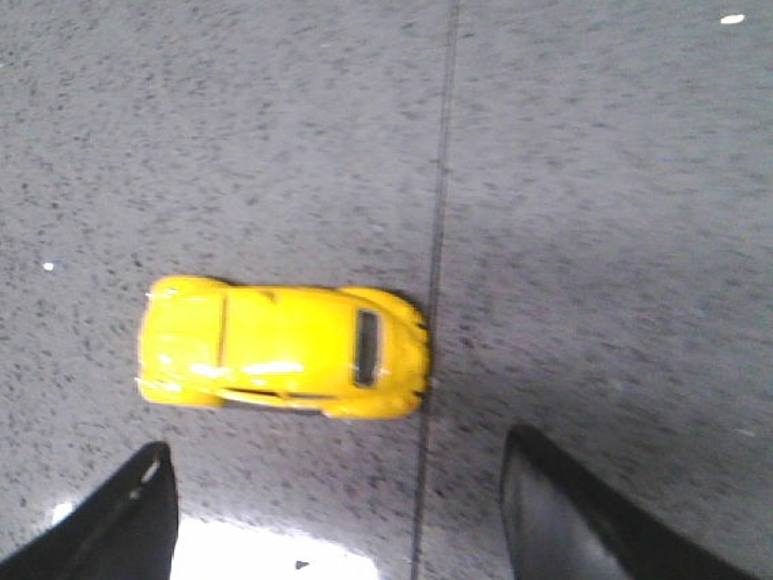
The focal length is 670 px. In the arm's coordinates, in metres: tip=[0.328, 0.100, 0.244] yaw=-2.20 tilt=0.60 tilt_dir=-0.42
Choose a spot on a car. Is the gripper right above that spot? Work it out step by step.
Car: pixel (342, 351)
Going straight down, the gripper lands at: (400, 470)
Error right in the picture ≈ -0.015 m
Error up in the picture ≈ 0.039 m
Picture right, in the arm's axes = (cos(yaw), sin(yaw)) = (cos(-2.20), sin(-2.20)) = (-0.589, -0.808)
Picture up, in the arm's axes = (-sin(yaw), cos(yaw)) = (0.808, -0.589)
Move = error right × picture right + error up × picture up = -0.015 × (-0.589, -0.808) + 0.039 × (0.808, -0.589) = (0.040, -0.011) m
New position = tip + move = (0.328, 0.100) + (0.040, -0.011) = (0.368, 0.089) m
Distance to move = √(0.040² + (-0.011)²) = 0.041 m
Lined up (within 0.02 m)? 0.041 ≥ 0.02, so no
